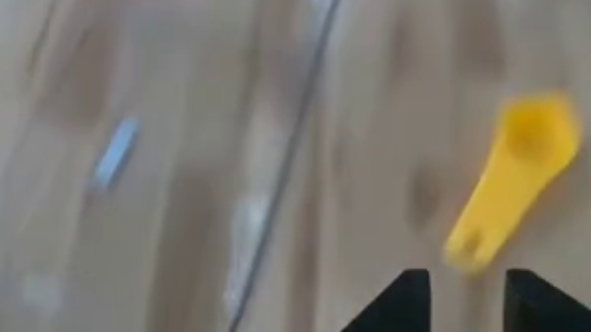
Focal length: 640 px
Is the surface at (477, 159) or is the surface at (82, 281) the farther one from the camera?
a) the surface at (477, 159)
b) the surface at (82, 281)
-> a
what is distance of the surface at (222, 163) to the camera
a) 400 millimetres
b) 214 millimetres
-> a
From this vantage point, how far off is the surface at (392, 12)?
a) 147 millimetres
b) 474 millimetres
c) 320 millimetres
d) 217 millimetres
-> b
